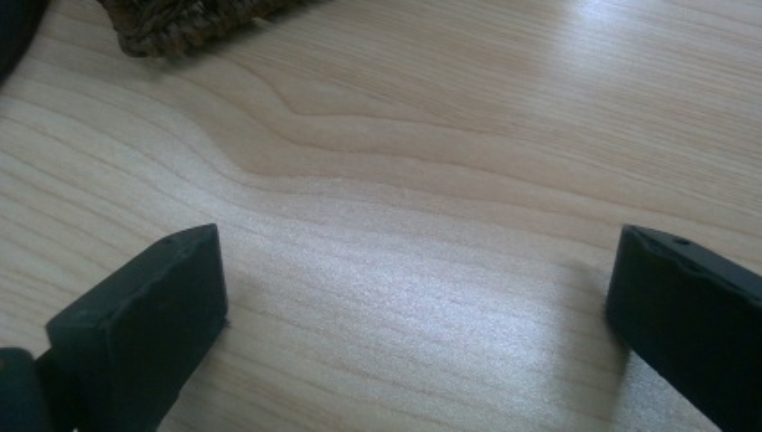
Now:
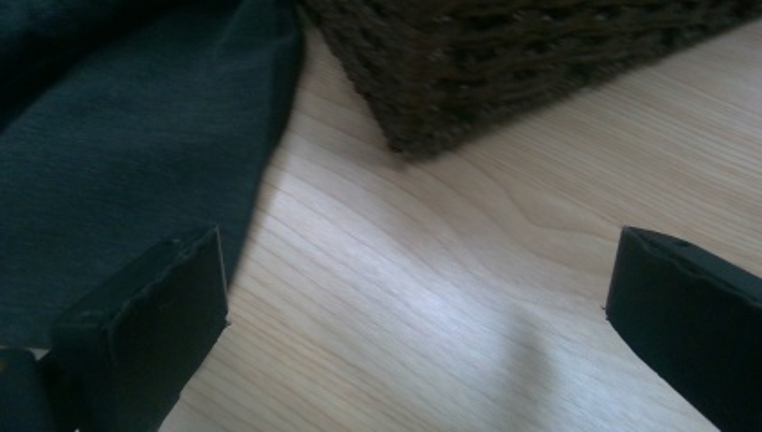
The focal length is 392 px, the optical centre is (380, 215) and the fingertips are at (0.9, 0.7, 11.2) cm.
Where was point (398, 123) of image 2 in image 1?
[114, 15]
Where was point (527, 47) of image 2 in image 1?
out of view
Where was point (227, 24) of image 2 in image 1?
out of view
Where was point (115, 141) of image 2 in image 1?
out of view
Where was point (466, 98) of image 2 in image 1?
out of view
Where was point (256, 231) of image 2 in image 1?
out of view
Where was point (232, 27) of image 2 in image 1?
out of view
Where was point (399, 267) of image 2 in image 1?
[140, 178]
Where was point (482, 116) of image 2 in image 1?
[229, 4]
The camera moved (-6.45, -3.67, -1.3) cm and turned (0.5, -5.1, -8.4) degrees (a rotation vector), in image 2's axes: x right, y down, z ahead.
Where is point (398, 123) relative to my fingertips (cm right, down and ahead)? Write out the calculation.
Match in image 1: (114, 15)
Lens distortion: small
With the camera's turn undone = (114, 15) rotated by (-0.5, 5.1, 8.4) degrees = (192, -3)
Parallax in x = 192 − 398 = -206 px
Pixels from centre = 192 − 380 = -188 px
Depth = (focal length × move right − pixels from centre × move ahead) / parallax = (392 × (-6.45) − (-188) × (-1.3)) / (-206) = (-2528.4 − 244.4) / (-206) = -2772.8 / (-206) = 13.5 cm
Right of the camera = (x − centre x) × depth / focal length = (398 − 380) × 13.5 / 392 = 0.6 cm
Down from the camera = (y − centre y) × depth / focal length = (123 − 215) × 13.5 / 392 = -3.2 cm
Offset = (right, down, depth) − fingertips = (0.6, -3.2, 13.5) − (0.9, 0.7, 11.2) = (-0.3, -3.9, 2.3) cm
Between the fingers? no
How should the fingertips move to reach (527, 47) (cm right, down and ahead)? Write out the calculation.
Match in image 1: out of view, so can't triangulate
Estimated depth ≈ 12.6 cm
Right of the camera = (x − centre x) × depth / focal length = (527 − 380) × 12.6 / 392 = 4.7 cm
Down from the camera = (y − centre y) × depth / focal length = (47 − 215) × 12.6 / 392 = -5.4 cm
Offset = (right, down, depth) − fingertips = (4.7, -5.4, 12.6) − (0.9, 0.7, 11.2) = (3.8, -6.1, 1.4) cm
Between the fingers? no
